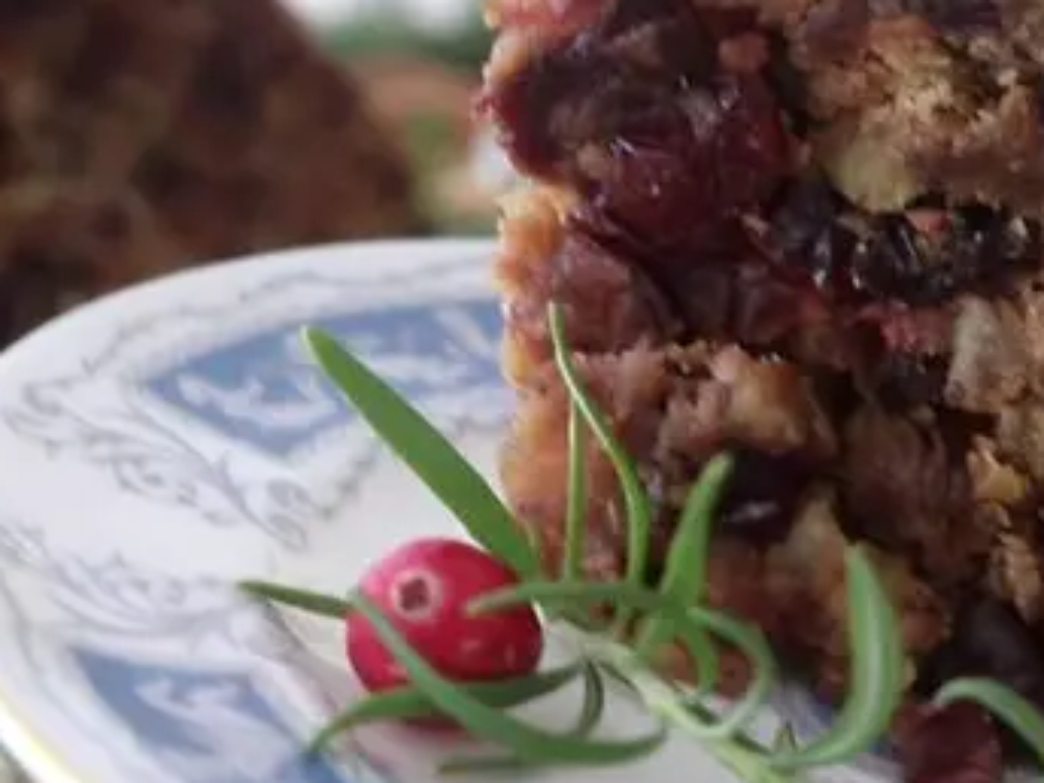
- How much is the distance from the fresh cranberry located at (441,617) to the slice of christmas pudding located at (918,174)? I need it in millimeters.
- About 52 millimetres, straight-line.
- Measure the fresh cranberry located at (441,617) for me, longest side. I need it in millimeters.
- It's about 15 millimetres long.
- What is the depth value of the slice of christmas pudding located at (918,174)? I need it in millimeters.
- The camera is 311 millimetres from the slice of christmas pudding located at (918,174).
